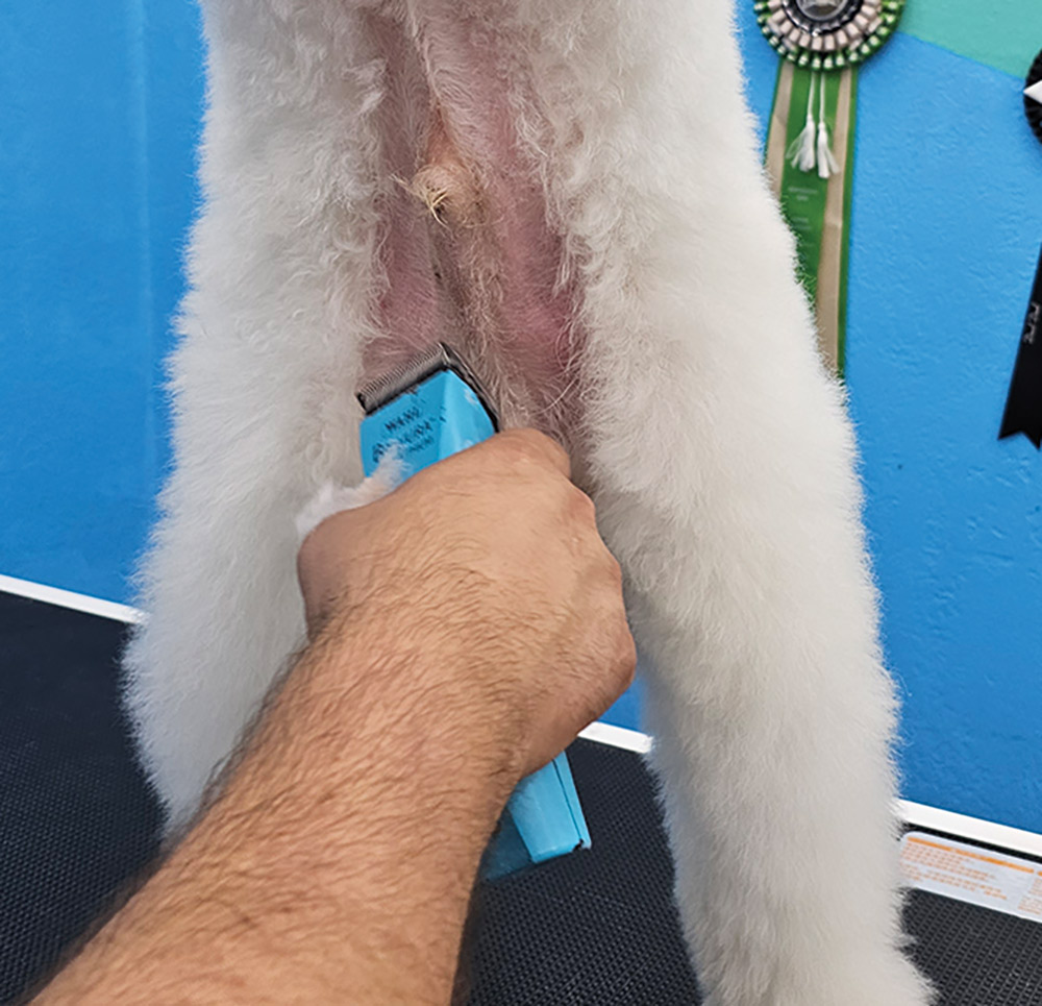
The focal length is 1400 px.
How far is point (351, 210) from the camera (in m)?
0.465
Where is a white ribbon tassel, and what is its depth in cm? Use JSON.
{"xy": [824, 141], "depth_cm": 80.8}
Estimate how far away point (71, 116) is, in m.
1.030
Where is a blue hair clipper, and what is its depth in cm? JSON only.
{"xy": [421, 439], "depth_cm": 44.8}
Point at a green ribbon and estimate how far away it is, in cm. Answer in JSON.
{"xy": [814, 189], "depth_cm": 82.4}
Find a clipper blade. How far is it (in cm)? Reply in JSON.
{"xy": [421, 374], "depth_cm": 46.0}
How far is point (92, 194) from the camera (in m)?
1.048
